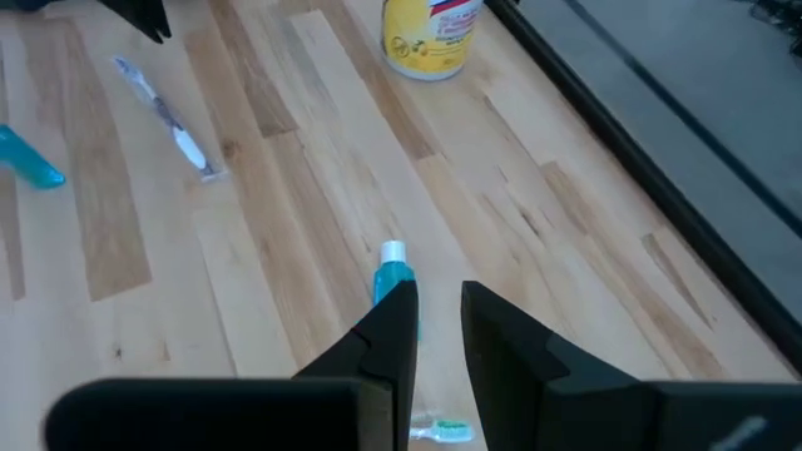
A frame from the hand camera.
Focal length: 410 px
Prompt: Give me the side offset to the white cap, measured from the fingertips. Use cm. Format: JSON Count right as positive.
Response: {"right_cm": -1.7}

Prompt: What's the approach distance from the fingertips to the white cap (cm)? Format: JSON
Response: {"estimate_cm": 23.4}

